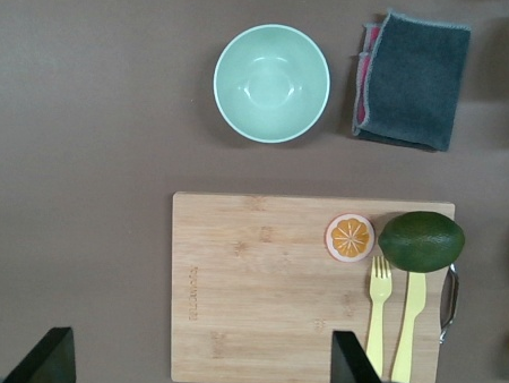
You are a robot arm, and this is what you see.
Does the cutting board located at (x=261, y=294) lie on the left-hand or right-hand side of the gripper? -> The cutting board located at (x=261, y=294)? right.
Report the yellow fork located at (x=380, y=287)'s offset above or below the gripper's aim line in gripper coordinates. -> The up/down offset of the yellow fork located at (x=380, y=287) from the tool axis, in the tool frame, is 104 mm down.
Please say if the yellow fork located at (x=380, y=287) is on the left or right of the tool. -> For the yellow fork located at (x=380, y=287), it's right.
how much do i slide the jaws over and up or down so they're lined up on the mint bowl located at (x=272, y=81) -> The move is 55 mm right and 134 mm up.
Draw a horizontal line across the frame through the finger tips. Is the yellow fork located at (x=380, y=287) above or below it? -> In the frame, the yellow fork located at (x=380, y=287) is above the finger tips.
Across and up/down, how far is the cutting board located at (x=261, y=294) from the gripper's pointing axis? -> The in-plane displacement from the gripper axis to the cutting board located at (x=261, y=294) amounts to 45 mm right and 116 mm down.
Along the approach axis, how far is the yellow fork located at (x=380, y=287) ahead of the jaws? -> Estimated 339 mm.
